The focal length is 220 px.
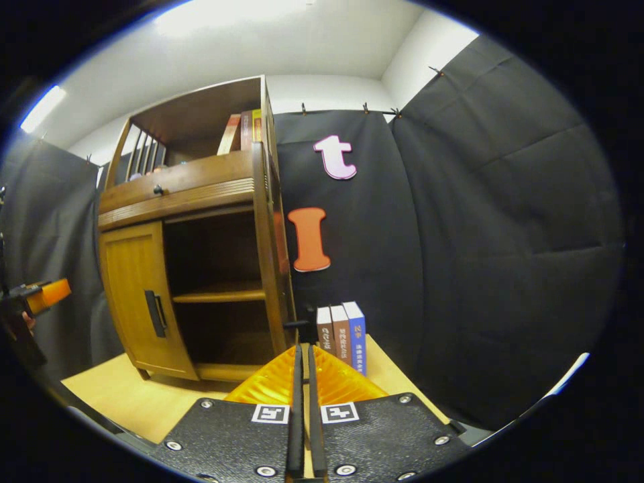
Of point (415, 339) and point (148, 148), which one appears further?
point (415, 339)

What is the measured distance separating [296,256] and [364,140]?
0.796 meters

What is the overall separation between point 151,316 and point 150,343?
0.467ft

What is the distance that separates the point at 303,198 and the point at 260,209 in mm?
796

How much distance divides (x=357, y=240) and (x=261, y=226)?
81.5cm

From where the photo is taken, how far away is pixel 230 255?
2.629 feet

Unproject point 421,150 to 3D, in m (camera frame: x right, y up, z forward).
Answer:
(0.538, 0.539, 0.947)

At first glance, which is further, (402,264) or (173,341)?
(402,264)

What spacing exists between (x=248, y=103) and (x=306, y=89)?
2.268 feet

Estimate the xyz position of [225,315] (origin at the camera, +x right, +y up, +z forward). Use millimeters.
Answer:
(-411, -367, 809)

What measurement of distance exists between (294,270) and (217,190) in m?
0.561

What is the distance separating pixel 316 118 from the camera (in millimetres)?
1034

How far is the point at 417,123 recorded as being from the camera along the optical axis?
92.2 centimetres

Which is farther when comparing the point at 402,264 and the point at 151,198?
the point at 402,264

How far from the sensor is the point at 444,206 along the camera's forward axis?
85.4 centimetres

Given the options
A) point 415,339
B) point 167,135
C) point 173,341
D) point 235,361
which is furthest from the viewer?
point 415,339

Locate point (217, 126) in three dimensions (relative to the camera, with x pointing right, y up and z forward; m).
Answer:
(-0.462, 0.615, 0.770)

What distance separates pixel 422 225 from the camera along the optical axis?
97.5cm

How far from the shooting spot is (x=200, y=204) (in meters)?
0.441

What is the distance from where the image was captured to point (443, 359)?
77.5 cm

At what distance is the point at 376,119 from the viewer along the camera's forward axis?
1073 millimetres

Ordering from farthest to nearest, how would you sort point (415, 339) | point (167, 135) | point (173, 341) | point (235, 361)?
point (415, 339) > point (167, 135) > point (235, 361) > point (173, 341)

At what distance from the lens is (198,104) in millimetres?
570
